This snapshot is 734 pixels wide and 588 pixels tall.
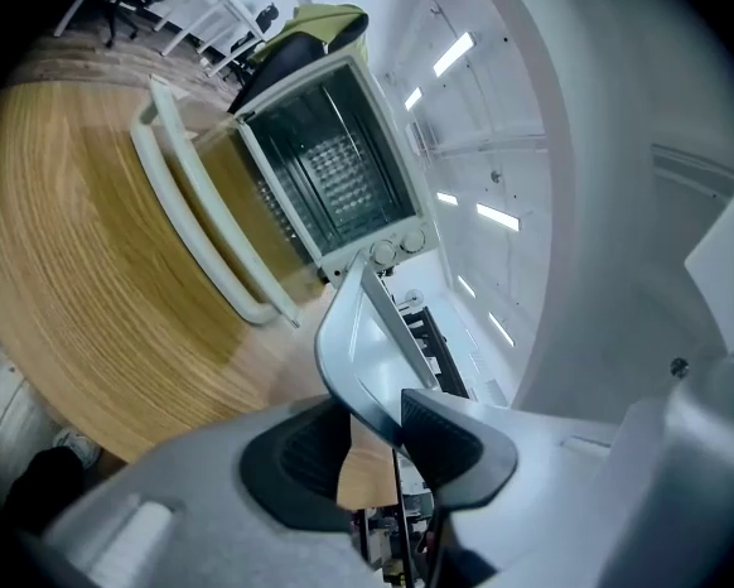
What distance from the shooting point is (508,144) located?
224.0cm

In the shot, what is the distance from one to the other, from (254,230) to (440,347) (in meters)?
1.091

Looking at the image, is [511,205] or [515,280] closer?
[511,205]

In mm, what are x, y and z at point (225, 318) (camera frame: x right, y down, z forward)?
(-145, 24, 170)

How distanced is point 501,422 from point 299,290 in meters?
0.338

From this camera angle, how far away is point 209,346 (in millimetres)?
142

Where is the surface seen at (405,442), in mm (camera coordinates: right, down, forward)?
(21, 83, 89)

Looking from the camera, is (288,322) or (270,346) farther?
(288,322)

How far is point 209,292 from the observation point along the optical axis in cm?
16.3

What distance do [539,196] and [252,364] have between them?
154.01 inches

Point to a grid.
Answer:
[333, 169]

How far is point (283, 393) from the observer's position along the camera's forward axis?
0.202 meters

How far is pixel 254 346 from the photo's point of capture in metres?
0.193

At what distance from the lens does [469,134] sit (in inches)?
116.06

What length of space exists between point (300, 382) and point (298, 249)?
0.883 feet

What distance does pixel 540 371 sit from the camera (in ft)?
6.285

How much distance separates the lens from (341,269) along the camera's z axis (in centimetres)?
41.3

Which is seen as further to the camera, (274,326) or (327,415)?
(274,326)
